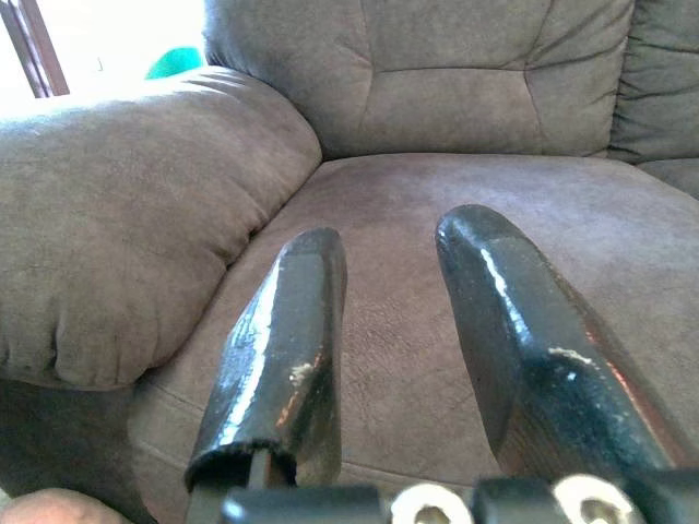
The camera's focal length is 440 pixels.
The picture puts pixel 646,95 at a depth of 25.0 inches.
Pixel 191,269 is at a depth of 13.0 inches.
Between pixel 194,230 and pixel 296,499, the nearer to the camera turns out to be pixel 296,499.
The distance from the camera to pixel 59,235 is 10.5 inches.
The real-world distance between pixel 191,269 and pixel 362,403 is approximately 6.3 inches.
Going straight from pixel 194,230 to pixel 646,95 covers 26.0 inches.
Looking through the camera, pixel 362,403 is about 11.4 inches away.
